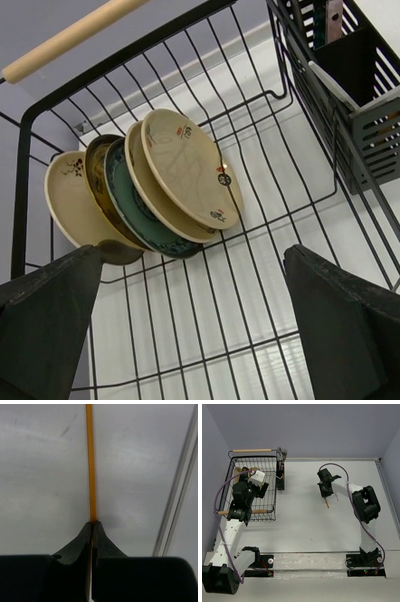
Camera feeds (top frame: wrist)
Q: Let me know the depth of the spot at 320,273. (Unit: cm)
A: roughly 10.5 cm
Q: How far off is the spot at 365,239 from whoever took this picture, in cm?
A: roughly 35.1 cm
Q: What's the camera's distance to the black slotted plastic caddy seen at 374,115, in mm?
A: roughly 236 mm
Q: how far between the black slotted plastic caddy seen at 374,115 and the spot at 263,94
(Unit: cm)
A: roughly 25.1 cm
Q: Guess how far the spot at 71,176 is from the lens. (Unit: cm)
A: roughly 41.7 cm
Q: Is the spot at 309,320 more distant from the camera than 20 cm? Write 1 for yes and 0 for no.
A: 0
